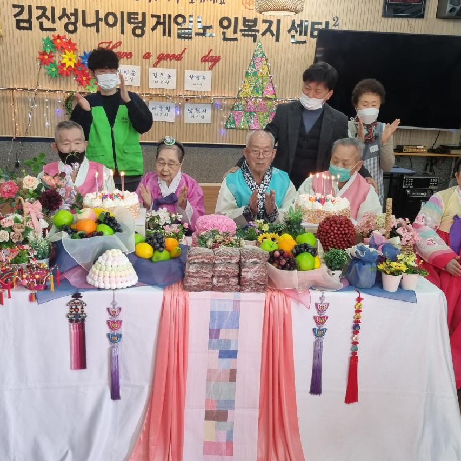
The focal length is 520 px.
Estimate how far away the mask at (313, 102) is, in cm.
282.0
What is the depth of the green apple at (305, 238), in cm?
214.7
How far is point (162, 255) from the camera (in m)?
2.045
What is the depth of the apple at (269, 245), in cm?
211.5
